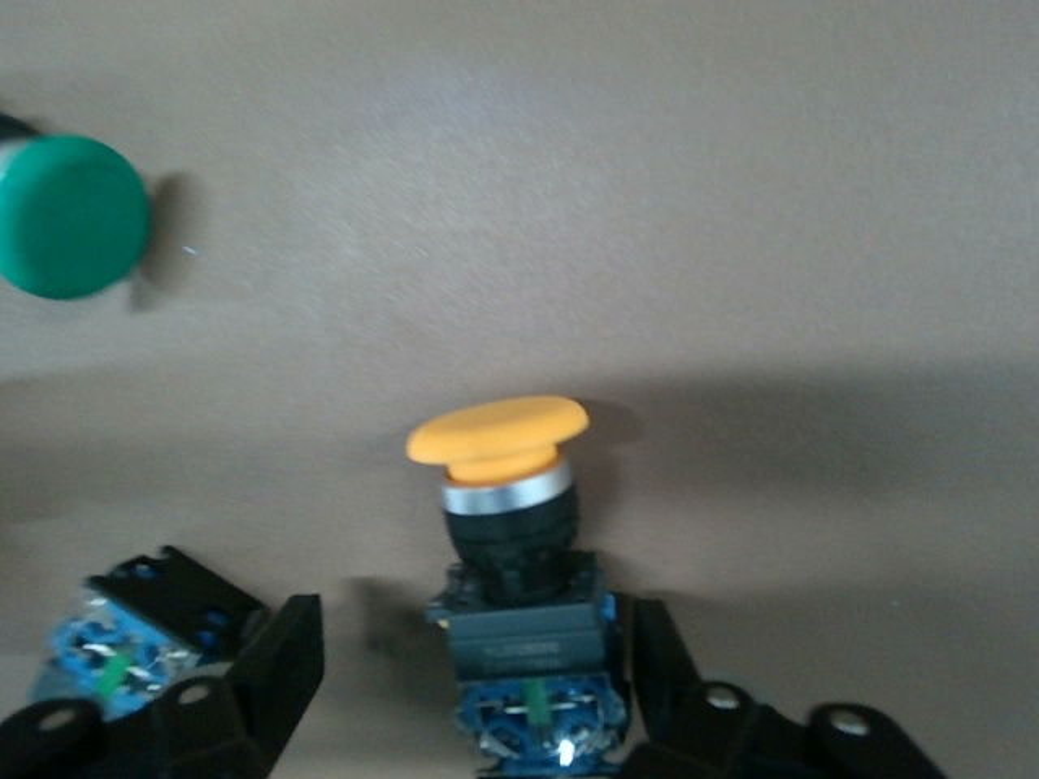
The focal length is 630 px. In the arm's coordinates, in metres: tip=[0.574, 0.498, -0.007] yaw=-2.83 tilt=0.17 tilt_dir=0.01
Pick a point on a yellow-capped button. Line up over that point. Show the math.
Yellow-capped button: at (499, 442)
Where the gripper would land: (482, 620)
Error right in the picture: about 0.013 m
Error up in the picture: about 0.053 m
Picture right, in the arm's axes = (cos(yaw), sin(yaw)) = (cos(-2.83), sin(-2.83)) = (-0.952, -0.307)
Picture up, in the arm's axes = (-sin(yaw), cos(yaw)) = (0.307, -0.952)
Move = error right * picture right + error up * picture up = 0.013 * (-0.952, -0.307) + 0.053 * (0.307, -0.952) = (0.004, -0.054) m
Goal = tip + move = (0.574, 0.498) + (0.004, -0.054) = (0.578, 0.444) m
Distance to move = sqrt(0.004^2 + (-0.054)^2) = 0.054 m
Lined up already (within 0.02 m)? 0.054 >= 0.02, so no
